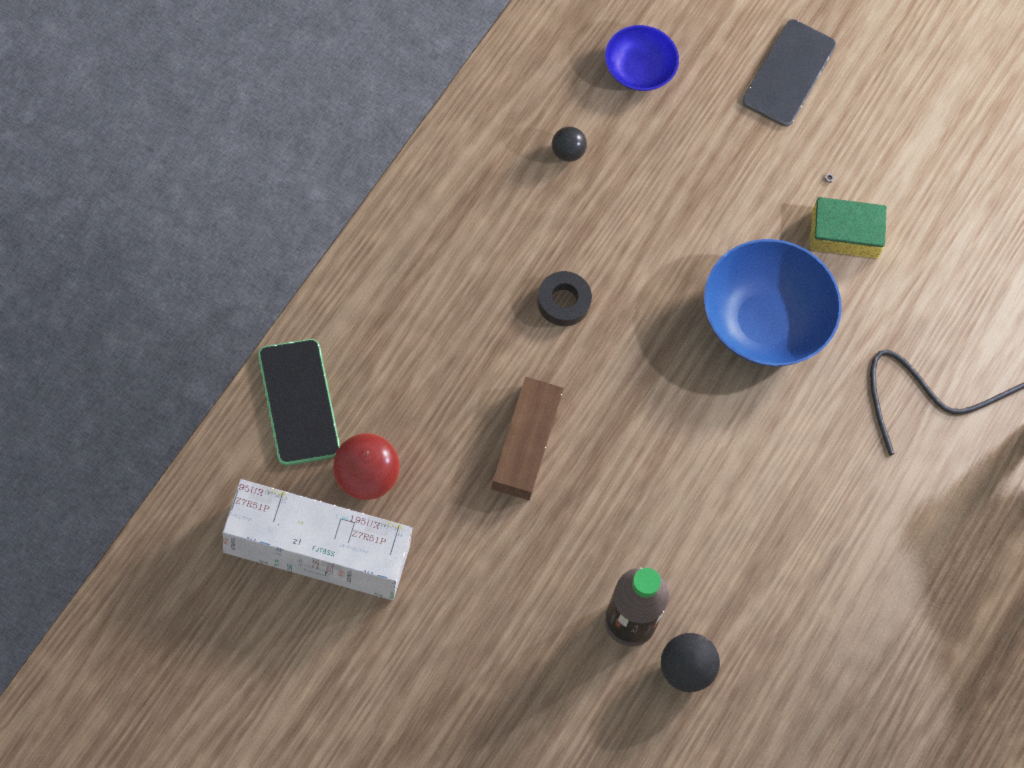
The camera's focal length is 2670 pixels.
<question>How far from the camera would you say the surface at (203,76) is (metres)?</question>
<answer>4.26</answer>
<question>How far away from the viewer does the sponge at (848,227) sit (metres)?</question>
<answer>3.23</answer>
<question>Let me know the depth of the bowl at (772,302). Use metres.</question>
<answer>3.22</answer>
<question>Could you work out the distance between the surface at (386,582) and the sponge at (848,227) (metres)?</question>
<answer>0.73</answer>
